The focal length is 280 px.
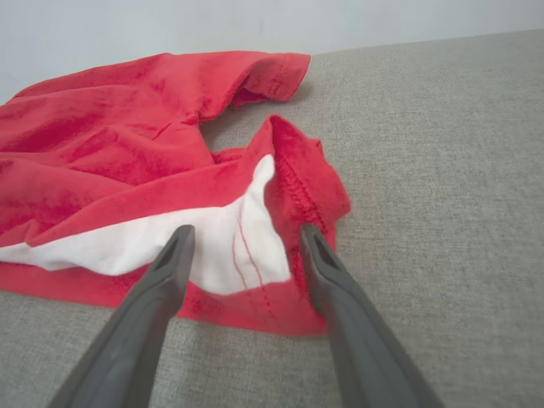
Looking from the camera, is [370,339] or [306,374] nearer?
[370,339]

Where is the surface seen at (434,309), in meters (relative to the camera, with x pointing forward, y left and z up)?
(0.102, -0.060, -0.039)

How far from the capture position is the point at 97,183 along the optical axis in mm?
144

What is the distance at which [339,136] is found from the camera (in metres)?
0.18

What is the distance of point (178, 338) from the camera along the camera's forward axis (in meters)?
0.11

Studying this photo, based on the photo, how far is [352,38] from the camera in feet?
1.46

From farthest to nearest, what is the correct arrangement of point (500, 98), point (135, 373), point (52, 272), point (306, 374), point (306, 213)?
point (500, 98) > point (52, 272) > point (306, 213) > point (306, 374) > point (135, 373)

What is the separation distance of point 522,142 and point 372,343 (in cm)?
15.1

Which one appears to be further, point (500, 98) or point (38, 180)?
point (500, 98)

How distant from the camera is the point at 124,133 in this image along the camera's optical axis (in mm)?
173

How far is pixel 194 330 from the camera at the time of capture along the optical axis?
0.11 metres

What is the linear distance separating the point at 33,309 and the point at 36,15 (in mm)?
622

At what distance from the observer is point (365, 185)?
0.481ft

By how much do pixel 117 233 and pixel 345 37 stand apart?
457mm

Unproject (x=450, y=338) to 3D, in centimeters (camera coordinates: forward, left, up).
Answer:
(9.5, -6.2, -4.6)

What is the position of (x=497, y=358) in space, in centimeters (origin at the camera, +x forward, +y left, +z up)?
(8.9, -7.4, -5.1)

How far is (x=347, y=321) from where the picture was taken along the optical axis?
0.07 metres

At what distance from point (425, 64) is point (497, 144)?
0.362 feet

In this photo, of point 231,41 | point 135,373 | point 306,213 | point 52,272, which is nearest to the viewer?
point 135,373

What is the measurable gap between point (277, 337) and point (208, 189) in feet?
0.23

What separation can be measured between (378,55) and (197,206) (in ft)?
0.76

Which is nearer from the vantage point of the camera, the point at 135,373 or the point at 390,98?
the point at 135,373

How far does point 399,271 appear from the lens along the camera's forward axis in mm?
113
